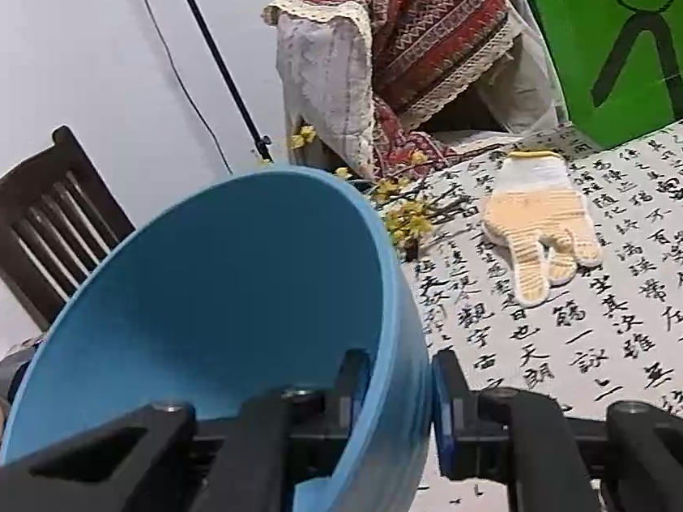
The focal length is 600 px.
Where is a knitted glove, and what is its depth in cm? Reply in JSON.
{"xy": [539, 229], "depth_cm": 51.2}
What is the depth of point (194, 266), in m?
0.195
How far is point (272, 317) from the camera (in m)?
0.196
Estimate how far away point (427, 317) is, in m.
0.496
